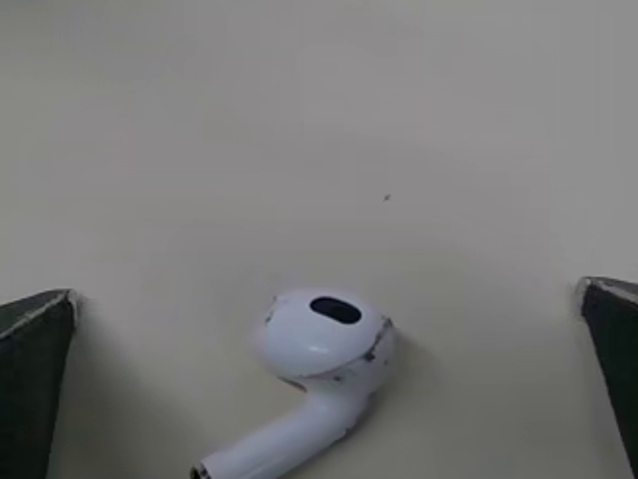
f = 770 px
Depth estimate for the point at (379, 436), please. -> approx. 0.097 m
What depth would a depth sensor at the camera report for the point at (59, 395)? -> approx. 0.095 m
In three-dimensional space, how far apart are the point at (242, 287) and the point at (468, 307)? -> approx. 0.030 m
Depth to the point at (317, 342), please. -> approx. 0.092 m
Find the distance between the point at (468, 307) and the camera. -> approx. 0.103 m
